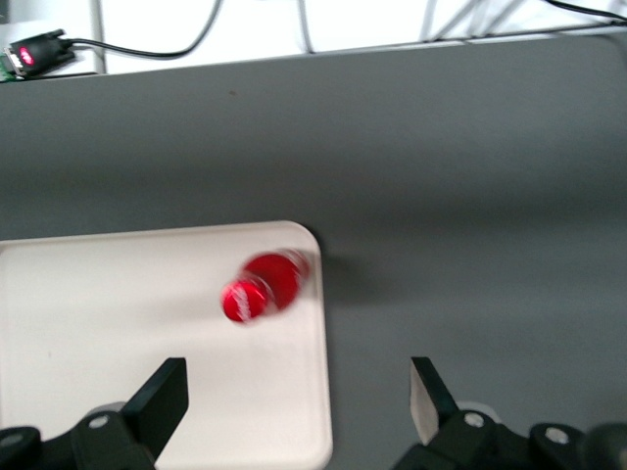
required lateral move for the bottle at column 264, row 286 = left
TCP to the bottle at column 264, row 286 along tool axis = 157 millimeters
